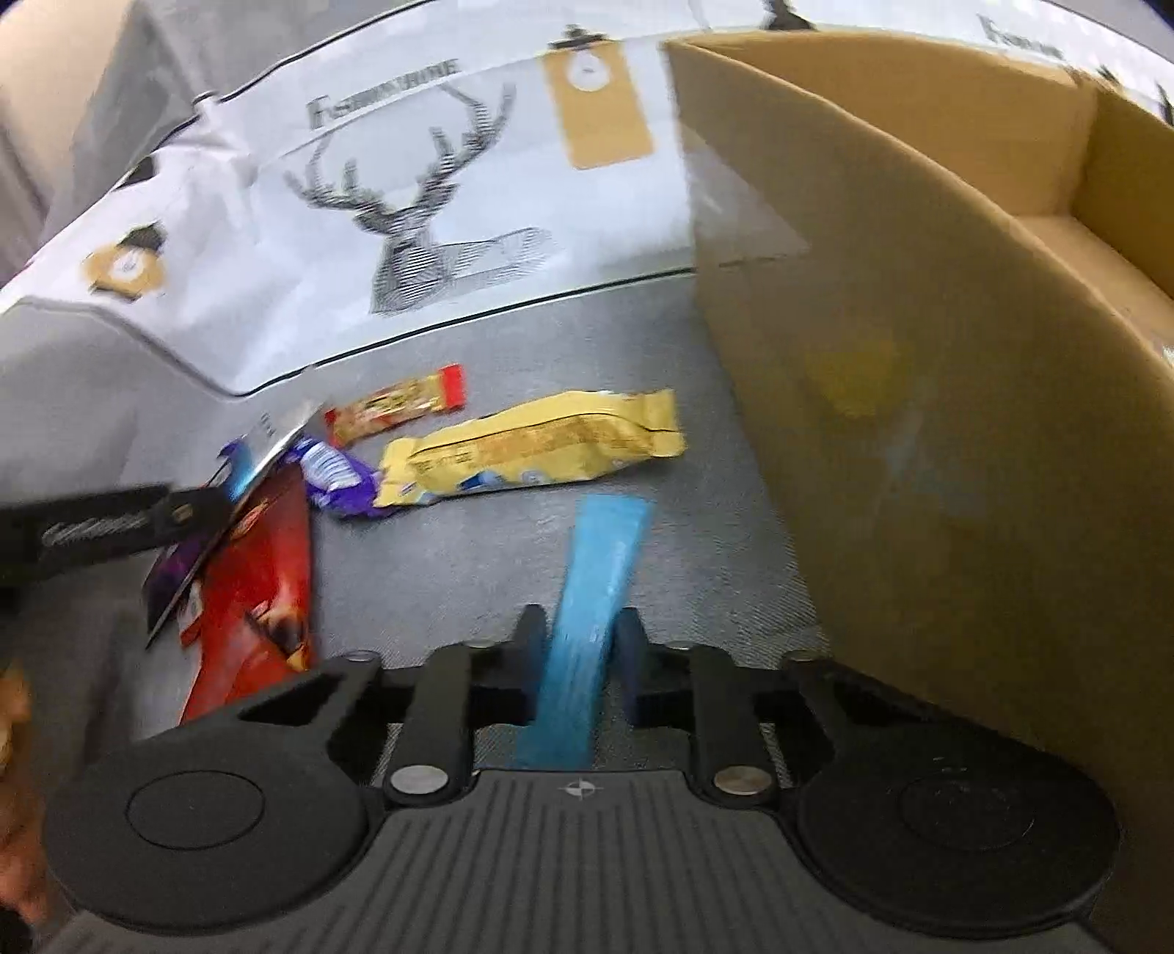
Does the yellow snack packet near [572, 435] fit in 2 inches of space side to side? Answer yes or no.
Yes.
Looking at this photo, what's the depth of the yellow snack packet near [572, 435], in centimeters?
In camera coordinates, the yellow snack packet near [572, 435] has a depth of 19.3 centimeters.
